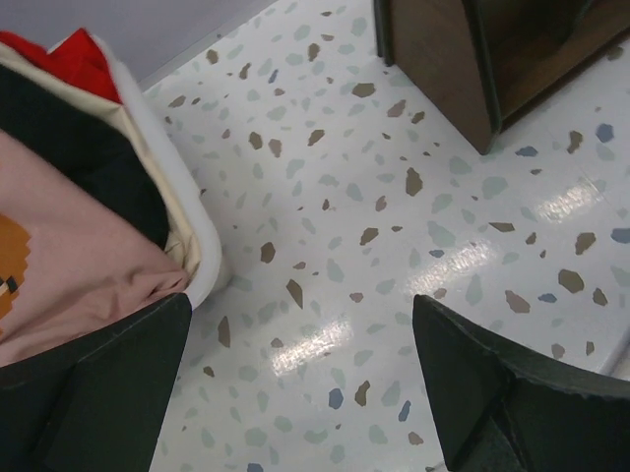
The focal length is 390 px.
Please determine whether the point at x=249, y=140 is closer to the camera than the organizer at pixel x=444, y=59.
no

Camera distance of the point at x=99, y=32?
around 380 millimetres

Could you figure out which of the point at x=527, y=283 and the point at x=222, y=374 is farther away?
the point at x=222, y=374

